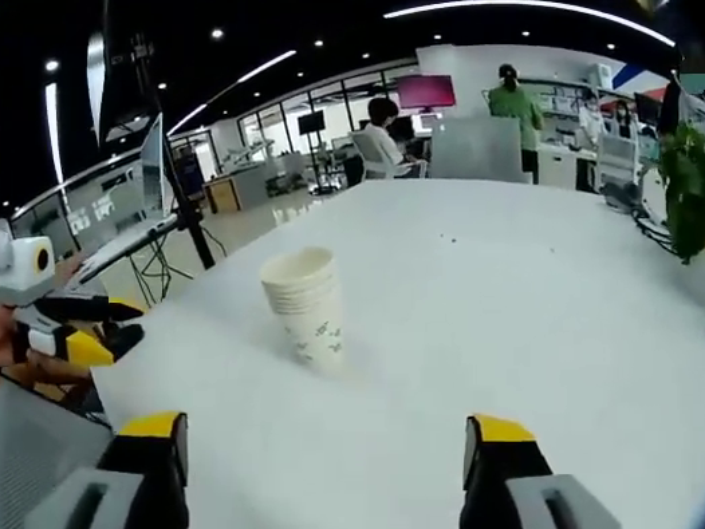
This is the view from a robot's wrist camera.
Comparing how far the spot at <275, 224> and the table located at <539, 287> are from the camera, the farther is the spot at <275, 224>.
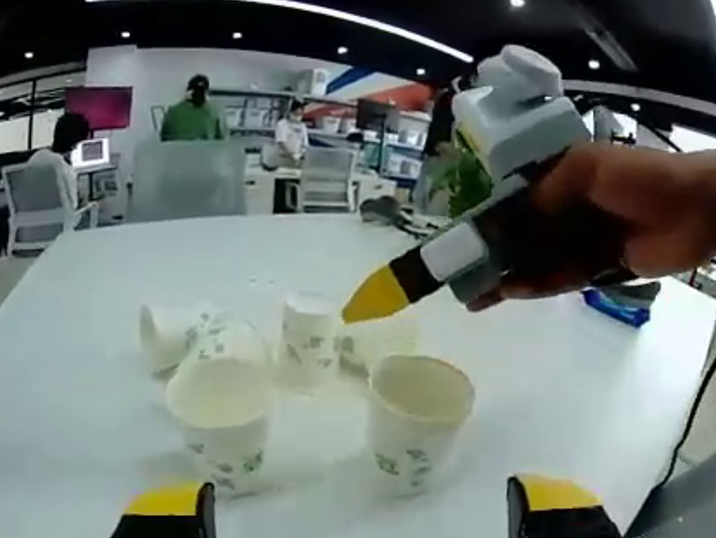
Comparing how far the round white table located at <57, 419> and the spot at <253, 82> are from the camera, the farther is the spot at <253, 82>.
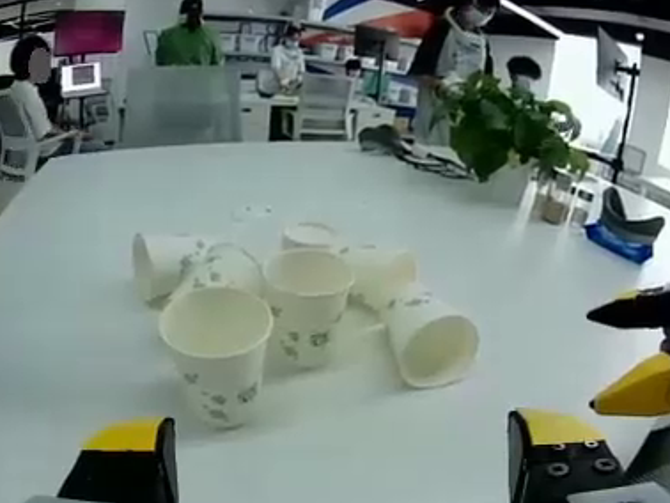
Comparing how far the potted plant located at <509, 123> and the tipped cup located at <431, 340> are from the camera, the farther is the potted plant.
